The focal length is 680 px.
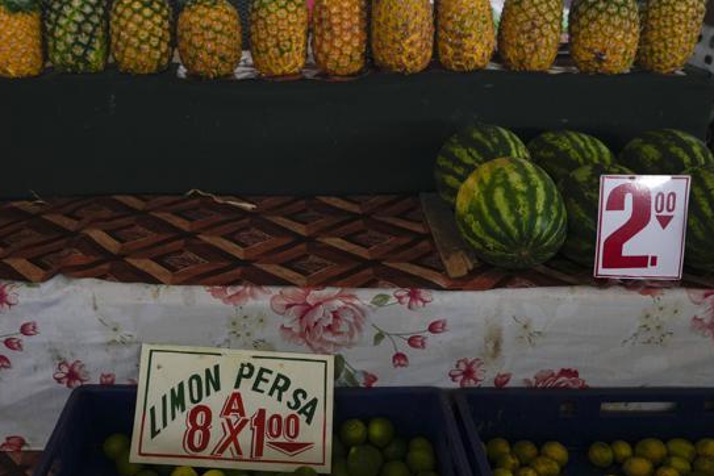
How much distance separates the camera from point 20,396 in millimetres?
1894

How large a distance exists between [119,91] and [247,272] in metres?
0.79

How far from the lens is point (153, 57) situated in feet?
6.87

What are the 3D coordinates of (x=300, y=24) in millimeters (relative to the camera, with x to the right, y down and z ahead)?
(-183, -674, 2106)

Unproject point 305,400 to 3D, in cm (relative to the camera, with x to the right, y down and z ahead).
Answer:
(-13, 39, 167)

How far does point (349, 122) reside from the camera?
2254mm

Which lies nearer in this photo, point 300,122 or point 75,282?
point 75,282

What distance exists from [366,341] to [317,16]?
1.03 m

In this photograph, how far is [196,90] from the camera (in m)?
2.15

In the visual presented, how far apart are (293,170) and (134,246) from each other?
63 centimetres

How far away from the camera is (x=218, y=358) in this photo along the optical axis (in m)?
1.66

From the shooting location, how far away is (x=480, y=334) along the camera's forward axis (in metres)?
1.92

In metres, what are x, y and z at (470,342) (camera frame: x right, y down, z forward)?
(0.30, 0.28, 1.93)

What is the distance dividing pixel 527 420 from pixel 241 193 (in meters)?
1.18

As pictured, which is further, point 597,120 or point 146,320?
point 597,120

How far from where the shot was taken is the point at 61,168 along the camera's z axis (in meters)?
2.26

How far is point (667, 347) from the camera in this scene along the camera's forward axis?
199 centimetres

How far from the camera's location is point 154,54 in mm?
2089

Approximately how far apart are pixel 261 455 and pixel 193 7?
133cm

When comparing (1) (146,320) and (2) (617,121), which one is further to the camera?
(2) (617,121)

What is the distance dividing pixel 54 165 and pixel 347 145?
102 centimetres
